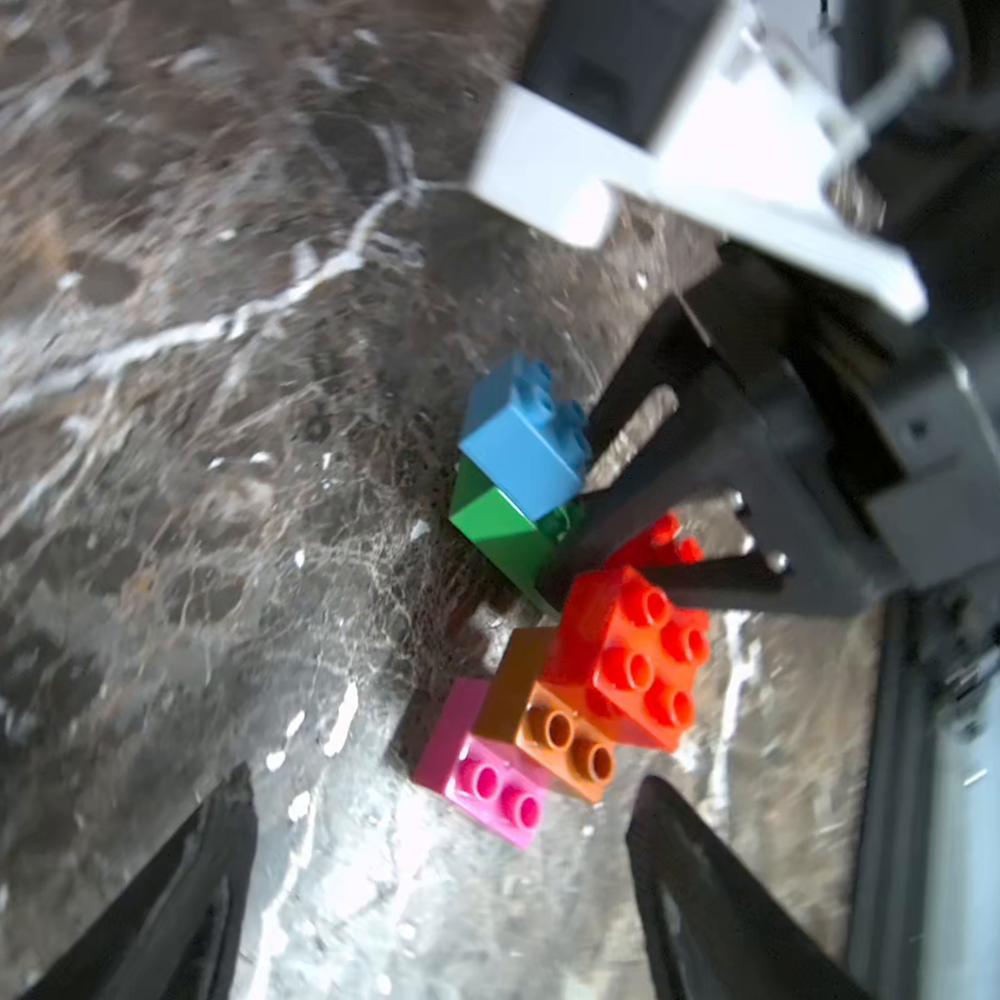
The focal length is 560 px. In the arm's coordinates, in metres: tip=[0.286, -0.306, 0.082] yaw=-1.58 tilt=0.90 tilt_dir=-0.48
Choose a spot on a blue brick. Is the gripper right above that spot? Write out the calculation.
Blue brick: pixel (526, 442)
Where the gripper would land: (309, 754)
Gap right in the image ~ 0.037 m
Gap up in the image ~ 0.073 m
Image right, in the arm's axes = (cos(yaw), sin(yaw)) = (cos(-1.58), sin(-1.58)) = (-0.009, -1.000)
Image up, in the arm's axes = (-sin(yaw), cos(yaw)) = (1.000, -0.009)
Move = gap right * image right + gap up * image up = 0.037 * (-0.009, -1.000) + 0.073 * (1.000, -0.009) = (0.073, -0.038) m
Goal = tip + move = (0.286, -0.306) + (0.073, -0.038) = (0.359, -0.344) m
Distance to move = sqrt(0.073**2 + (-0.038)**2) = 0.082 m
Lined up (within 0.02 m)? 0.082 >= 0.02, so no
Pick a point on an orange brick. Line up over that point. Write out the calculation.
Orange brick: pixel (545, 727)
Where the gripper would land: (309, 754)
Gap right in the image ~ 0.046 m
Gap up in the image ~ 0.006 m
Image right, in the arm's axes = (cos(yaw), sin(yaw)) = (cos(-1.58), sin(-1.58)) = (-0.009, -1.000)
Image up, in the arm's axes = (-sin(yaw), cos(yaw)) = (1.000, -0.009)
Move = gap right * image right + gap up * image up = 0.046 * (-0.009, -1.000) + 0.006 * (1.000, -0.009) = (0.006, -0.046) m
Goal = tip + move = (0.286, -0.306) + (0.006, -0.046) = (0.292, -0.352) m
Distance to move = sqrt(0.006**2 + (-0.046)**2) = 0.046 m
Lined up before the move (within 0.02 m)? 0.046 >= 0.02, so no
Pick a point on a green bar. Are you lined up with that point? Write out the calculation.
Green bar: pixel (498, 521)
Where the gripper would land: (309, 754)
Gap right in the image ~ 0.043 m
Gap up in the image ~ 0.059 m
Image right, in the arm's axes = (cos(yaw), sin(yaw)) = (cos(-1.58), sin(-1.58)) = (-0.009, -1.000)
Image up, in the arm's axes = (-sin(yaw), cos(yaw)) = (1.000, -0.009)
Move = gap right * image right + gap up * image up = 0.043 * (-0.009, -1.000) + 0.059 * (1.000, -0.009) = (0.059, -0.044) m
Goal = tip + move = (0.286, -0.306) + (0.059, -0.044) = (0.345, -0.350) m
Distance to move = sqrt(0.059**2 + (-0.044)**2) = 0.074 m
Lined up (within 0.02 m)? 0.074 >= 0.02, so no
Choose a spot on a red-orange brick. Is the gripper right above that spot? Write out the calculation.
Red-orange brick: pixel (633, 666)
Where the gripper would land: (309, 754)
Gap right in the image ~ 0.062 m
Gap up in the image ~ 0.021 m
Image right, in the arm's axes = (cos(yaw), sin(yaw)) = (cos(-1.58), sin(-1.58)) = (-0.009, -1.000)
Image up, in the arm's axes = (-sin(yaw), cos(yaw)) = (1.000, -0.009)
Move = gap right * image right + gap up * image up = 0.062 * (-0.009, -1.000) + 0.021 * (1.000, -0.009) = (0.020, -0.062) m
Goal = tip + move = (0.286, -0.306) + (0.020, -0.062) = (0.306, -0.368) m
Distance to move = sqrt(0.020**2 + (-0.062)**2) = 0.065 m
Lined up (within 0.02 m)? 0.065 >= 0.02, so no
